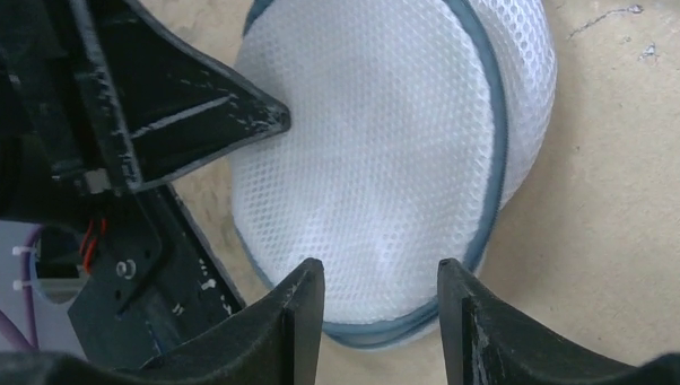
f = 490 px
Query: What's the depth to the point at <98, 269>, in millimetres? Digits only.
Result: 367
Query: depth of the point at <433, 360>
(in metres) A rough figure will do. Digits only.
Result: 0.22
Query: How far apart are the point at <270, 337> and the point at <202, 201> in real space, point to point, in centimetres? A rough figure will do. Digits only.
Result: 26
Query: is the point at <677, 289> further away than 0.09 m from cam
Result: yes
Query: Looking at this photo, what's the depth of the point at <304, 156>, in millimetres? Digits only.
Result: 237
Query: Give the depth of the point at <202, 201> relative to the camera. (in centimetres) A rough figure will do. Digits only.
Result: 33
